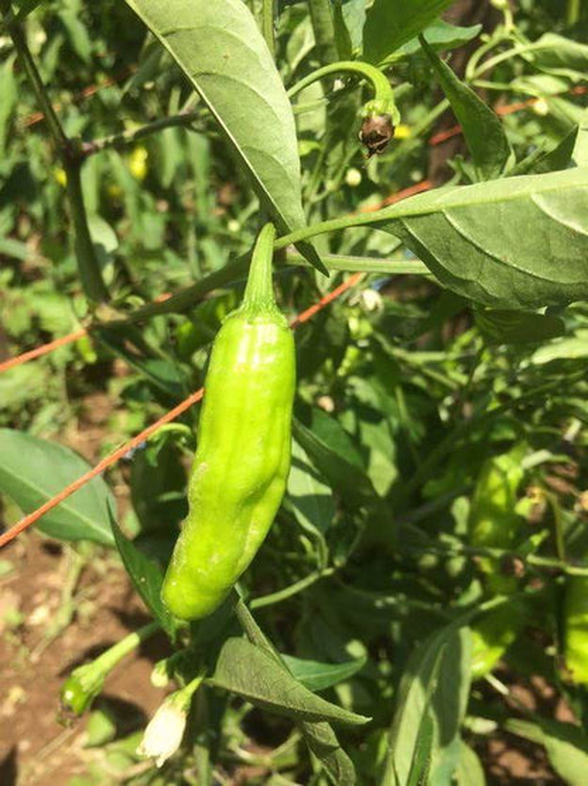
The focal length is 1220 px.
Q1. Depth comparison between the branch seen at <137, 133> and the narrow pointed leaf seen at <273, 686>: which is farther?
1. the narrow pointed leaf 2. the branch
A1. 2

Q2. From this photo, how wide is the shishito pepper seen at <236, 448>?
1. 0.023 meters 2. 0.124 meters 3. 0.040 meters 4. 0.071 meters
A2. 1

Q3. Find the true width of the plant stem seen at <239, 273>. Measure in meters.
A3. 0.006 meters

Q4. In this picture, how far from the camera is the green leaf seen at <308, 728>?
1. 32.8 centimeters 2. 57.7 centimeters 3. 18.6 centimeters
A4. 1

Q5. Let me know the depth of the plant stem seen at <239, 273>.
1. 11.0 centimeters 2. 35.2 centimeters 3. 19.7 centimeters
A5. 2

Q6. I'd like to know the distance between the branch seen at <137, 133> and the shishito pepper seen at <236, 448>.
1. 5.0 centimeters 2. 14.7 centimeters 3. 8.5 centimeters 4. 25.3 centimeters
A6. 2

